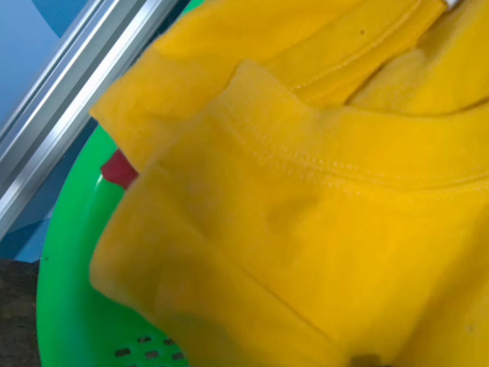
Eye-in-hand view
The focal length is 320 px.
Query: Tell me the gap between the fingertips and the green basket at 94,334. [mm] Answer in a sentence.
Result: The green basket at 94,334 is located 59 millimeters from the end effector's fingertips.
